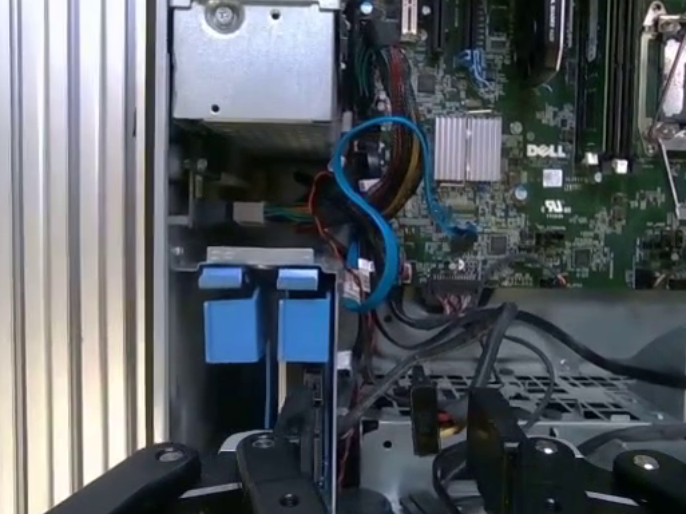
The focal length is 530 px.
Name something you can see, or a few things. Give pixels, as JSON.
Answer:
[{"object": "looped blue cable", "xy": [376, 209]}]

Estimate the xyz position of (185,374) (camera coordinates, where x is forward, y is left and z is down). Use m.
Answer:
(0.248, 0.073, 0.054)

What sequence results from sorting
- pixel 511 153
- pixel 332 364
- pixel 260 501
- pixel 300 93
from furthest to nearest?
pixel 511 153 → pixel 332 364 → pixel 300 93 → pixel 260 501

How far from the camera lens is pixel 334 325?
21.9 centimetres

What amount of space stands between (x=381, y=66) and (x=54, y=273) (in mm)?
269

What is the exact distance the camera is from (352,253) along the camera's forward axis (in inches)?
12.20

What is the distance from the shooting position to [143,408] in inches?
15.07

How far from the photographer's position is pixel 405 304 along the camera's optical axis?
0.362 m

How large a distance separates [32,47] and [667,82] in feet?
1.372

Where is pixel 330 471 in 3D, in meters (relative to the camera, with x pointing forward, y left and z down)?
(0.230, 0.005, 0.093)

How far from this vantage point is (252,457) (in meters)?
0.103

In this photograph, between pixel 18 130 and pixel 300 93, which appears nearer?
pixel 300 93

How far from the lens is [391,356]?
37.2 centimetres

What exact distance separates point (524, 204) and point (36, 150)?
337 millimetres

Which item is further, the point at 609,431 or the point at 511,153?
the point at 511,153

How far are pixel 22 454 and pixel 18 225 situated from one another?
0.166 meters

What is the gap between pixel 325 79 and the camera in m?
0.204

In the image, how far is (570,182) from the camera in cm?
34.9
